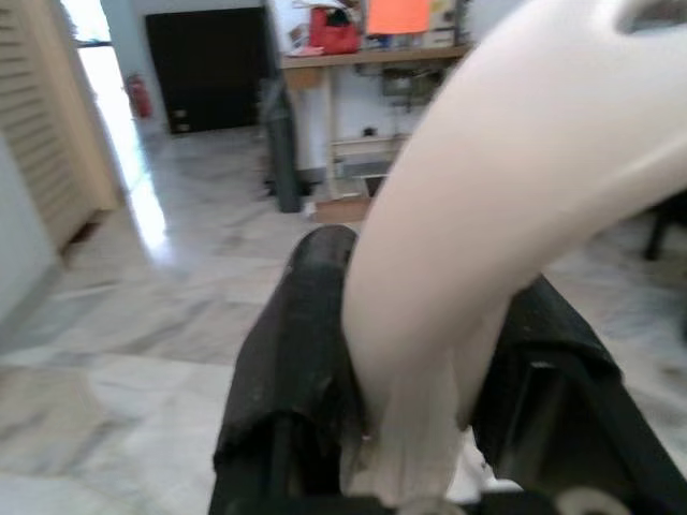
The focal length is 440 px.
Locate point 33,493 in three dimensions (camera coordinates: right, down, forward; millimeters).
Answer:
(-653, 508, 918)

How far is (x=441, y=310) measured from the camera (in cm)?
6.9

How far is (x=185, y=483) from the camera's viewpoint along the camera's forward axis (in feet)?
3.00

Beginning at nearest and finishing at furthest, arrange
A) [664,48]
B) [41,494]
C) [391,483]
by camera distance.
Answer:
1. [664,48]
2. [391,483]
3. [41,494]

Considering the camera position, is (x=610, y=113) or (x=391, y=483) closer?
(x=610, y=113)

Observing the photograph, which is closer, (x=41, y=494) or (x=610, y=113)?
(x=610, y=113)

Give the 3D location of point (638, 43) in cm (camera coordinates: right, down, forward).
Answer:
(3.5, -2.5, 5.2)

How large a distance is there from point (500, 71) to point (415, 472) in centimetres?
6.6

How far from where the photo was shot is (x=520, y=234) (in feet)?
0.20

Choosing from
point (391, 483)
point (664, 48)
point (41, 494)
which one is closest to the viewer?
point (664, 48)

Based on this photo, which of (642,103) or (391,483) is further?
(391,483)

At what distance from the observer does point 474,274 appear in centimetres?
6.5

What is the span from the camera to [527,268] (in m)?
0.07

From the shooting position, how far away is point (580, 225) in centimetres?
6.4

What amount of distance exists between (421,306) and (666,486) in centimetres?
5.7

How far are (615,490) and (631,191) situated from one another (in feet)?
0.14

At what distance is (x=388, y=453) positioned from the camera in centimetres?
7.2

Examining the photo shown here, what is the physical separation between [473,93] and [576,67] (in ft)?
0.04

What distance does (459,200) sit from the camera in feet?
0.21

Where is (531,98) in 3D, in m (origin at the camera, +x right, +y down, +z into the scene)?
(0.024, -0.020, 0.057)

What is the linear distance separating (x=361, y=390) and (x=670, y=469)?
50mm

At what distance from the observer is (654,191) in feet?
0.21
